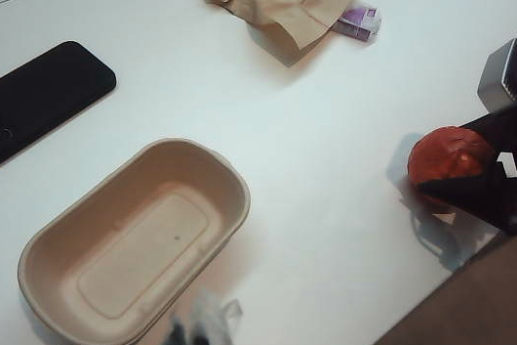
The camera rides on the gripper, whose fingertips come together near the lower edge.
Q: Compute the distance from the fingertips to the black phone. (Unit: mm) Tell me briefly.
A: approx 417 mm
